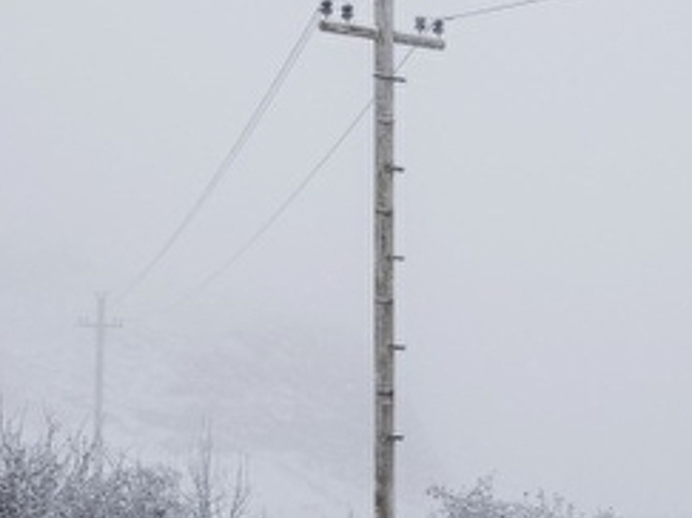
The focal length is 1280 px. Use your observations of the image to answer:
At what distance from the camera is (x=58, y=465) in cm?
2632

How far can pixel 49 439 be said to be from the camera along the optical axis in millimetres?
26767

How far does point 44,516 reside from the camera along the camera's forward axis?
25369mm

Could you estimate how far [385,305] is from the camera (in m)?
19.1

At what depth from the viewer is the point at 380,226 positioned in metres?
19.2

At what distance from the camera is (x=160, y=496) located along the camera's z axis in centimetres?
2836
